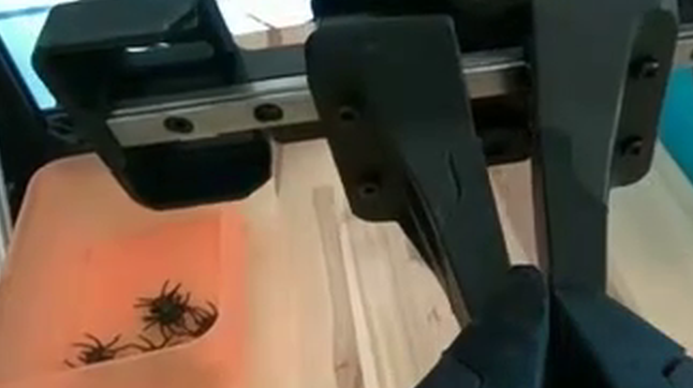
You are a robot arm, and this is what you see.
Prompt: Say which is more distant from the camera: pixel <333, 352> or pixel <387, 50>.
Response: pixel <333, 352>

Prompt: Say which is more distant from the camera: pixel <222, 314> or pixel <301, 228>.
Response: pixel <301, 228>

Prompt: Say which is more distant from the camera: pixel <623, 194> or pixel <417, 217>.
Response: pixel <623, 194>

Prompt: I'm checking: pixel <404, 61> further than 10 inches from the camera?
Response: no

